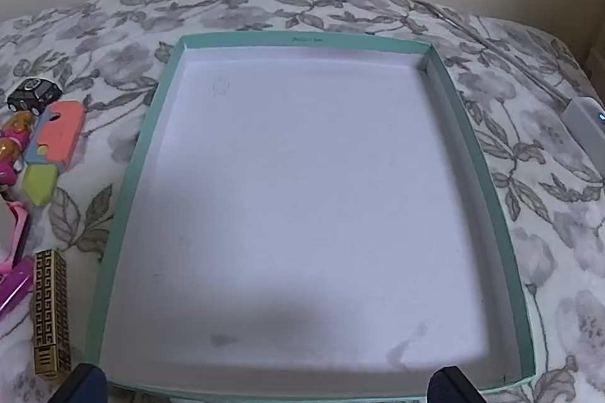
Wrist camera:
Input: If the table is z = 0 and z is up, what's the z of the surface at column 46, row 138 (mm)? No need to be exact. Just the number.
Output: 20
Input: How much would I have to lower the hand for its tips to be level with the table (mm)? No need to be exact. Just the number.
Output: 72
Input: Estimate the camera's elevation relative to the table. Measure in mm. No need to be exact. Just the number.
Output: 203
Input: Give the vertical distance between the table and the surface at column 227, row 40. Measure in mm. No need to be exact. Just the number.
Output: 24
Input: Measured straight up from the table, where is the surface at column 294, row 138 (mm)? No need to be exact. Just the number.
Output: 0
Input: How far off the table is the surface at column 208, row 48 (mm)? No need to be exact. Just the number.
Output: 18
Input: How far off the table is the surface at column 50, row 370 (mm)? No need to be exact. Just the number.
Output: 19
